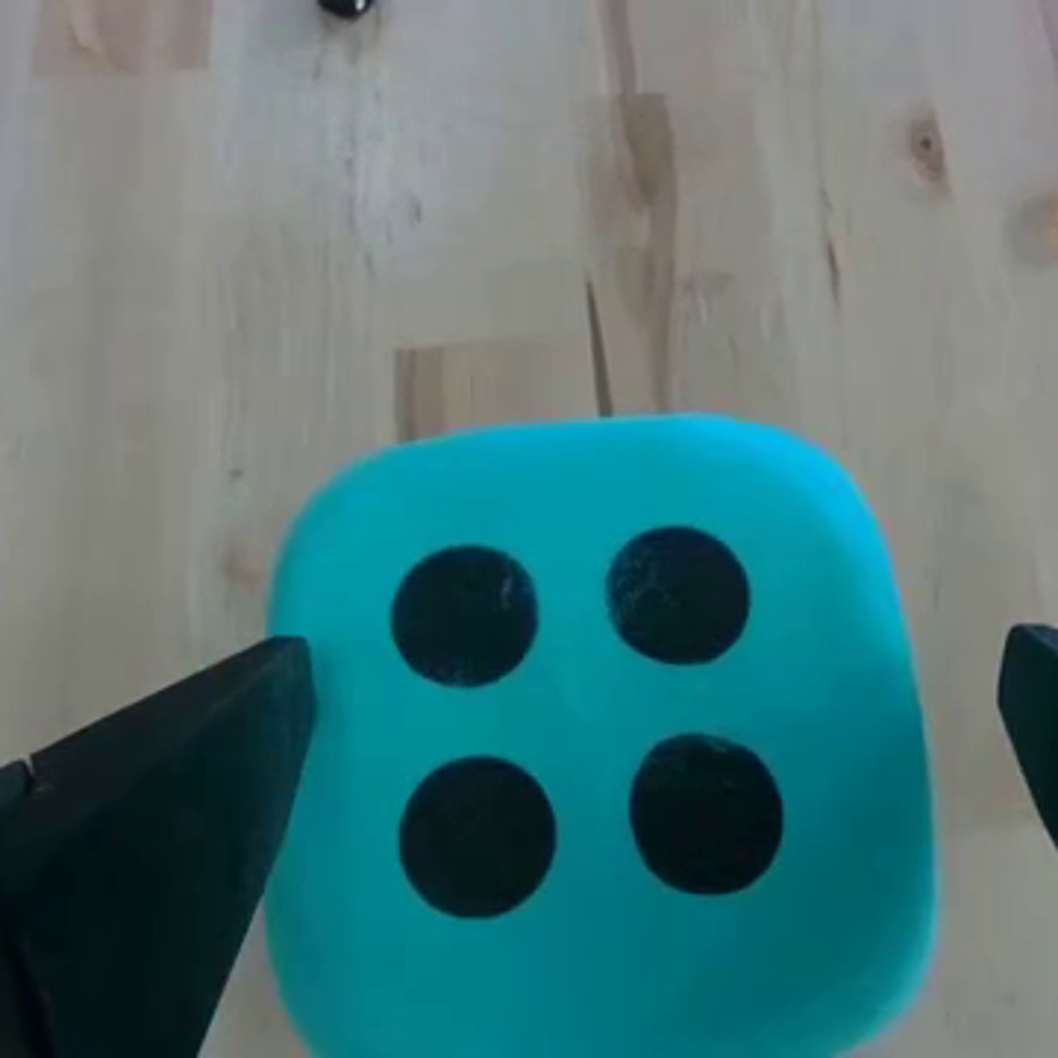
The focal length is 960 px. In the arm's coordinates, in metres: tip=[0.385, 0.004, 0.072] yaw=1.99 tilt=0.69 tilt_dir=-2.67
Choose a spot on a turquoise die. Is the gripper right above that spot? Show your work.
Turquoise die: pixel (601, 721)
Where the gripper would land: (680, 689)
Gap right in the picture ~ -0.009 m
Gap up in the picture ~ -0.004 m
Picture right, in the arm's axes = (cos(yaw), sin(yaw)) = (cos(1.99), sin(1.99)) = (-0.407, 0.913)
Picture up, in the arm's axes = (-sin(yaw), cos(yaw)) = (-0.913, -0.407)
Move = gap right * picture right + gap up * picture up = -0.009 * (-0.407, 0.913) + (-0.004) * (-0.913, -0.407) = (0.007, -0.007) m
Goal = tip + move = (0.385, 0.004) + (0.007, -0.007) = (0.392, -0.003) m
Length of the move = sqrt(0.007**2 + (-0.007)**2) = 0.010 m
Lined up (within 0.02 m)? 0.010 < 0.02, so yes
